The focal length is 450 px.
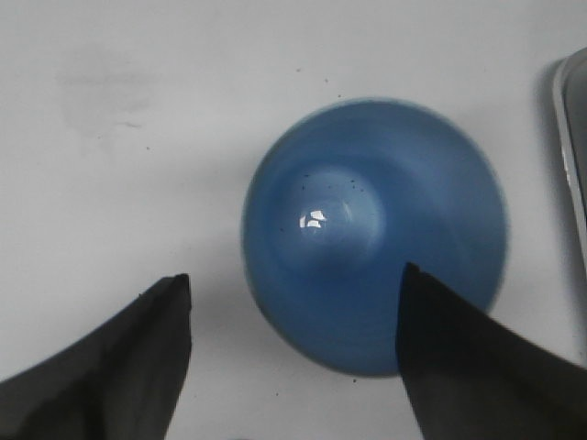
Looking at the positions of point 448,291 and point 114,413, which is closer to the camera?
point 114,413

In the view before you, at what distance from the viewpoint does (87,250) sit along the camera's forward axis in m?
0.193

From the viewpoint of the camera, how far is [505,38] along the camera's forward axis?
21.4 cm

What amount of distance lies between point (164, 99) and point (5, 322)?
11.5 centimetres

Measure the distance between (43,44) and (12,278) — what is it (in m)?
0.100

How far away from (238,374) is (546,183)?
0.167 m

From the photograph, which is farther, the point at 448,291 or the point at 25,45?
the point at 25,45

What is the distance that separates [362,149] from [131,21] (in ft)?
0.379

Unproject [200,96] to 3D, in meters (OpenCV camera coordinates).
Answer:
(-0.042, -0.046, 0.200)

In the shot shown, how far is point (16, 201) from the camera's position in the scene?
0.190 metres

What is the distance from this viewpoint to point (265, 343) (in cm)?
19.9

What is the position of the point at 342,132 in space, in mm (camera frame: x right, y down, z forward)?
(19, -27, 179)

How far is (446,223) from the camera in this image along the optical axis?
168 mm

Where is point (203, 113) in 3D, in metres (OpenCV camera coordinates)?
(-0.040, -0.038, 0.200)

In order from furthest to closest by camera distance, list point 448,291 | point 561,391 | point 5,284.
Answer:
point 5,284 → point 448,291 → point 561,391

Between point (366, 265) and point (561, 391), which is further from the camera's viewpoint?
point (366, 265)

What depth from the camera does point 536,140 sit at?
0.214m

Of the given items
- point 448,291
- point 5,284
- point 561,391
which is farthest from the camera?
point 5,284

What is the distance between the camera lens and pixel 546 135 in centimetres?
21.5

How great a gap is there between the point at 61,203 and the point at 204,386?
3.90 inches

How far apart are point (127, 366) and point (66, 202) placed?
0.133 metres

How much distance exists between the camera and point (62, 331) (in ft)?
0.626

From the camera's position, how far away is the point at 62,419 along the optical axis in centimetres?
6.2
